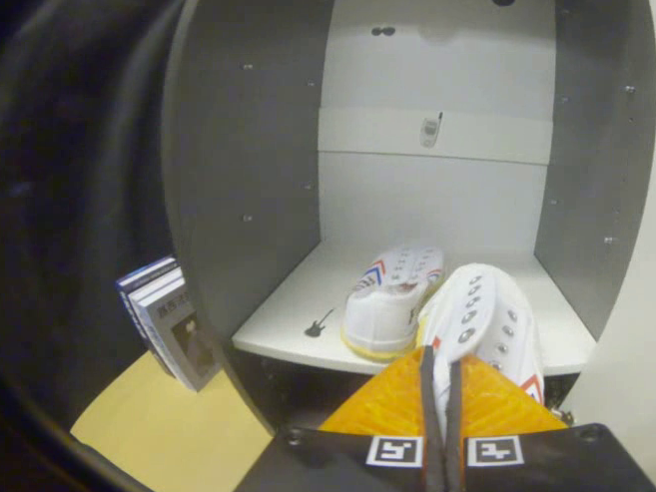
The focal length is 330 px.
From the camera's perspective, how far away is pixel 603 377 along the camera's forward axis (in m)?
0.19

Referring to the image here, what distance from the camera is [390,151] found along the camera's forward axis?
1.472ft

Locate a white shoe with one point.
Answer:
(485, 324)

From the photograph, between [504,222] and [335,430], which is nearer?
[335,430]

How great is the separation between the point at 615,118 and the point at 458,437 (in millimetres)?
313

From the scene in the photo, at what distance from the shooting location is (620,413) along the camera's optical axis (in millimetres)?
150

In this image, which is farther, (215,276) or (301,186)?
(301,186)

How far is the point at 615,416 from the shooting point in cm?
15.5

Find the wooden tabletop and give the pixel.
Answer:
(157, 434)

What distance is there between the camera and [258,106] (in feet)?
1.00

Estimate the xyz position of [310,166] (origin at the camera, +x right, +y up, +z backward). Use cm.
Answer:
(-3.0, 12.9, -46.3)

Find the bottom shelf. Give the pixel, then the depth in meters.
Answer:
(288,315), 0.321 meters

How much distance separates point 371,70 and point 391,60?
3.4cm

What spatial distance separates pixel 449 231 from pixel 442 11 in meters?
0.39

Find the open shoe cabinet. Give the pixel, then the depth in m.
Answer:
[241, 145], 0.292 m

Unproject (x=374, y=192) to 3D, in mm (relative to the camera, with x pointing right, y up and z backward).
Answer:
(69, 92, -482)

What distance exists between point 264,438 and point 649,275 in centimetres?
59.4

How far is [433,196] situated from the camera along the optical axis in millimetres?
455

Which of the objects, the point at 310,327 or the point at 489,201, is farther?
the point at 489,201

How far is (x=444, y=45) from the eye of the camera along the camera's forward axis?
36.2 centimetres

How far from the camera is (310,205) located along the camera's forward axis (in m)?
0.48
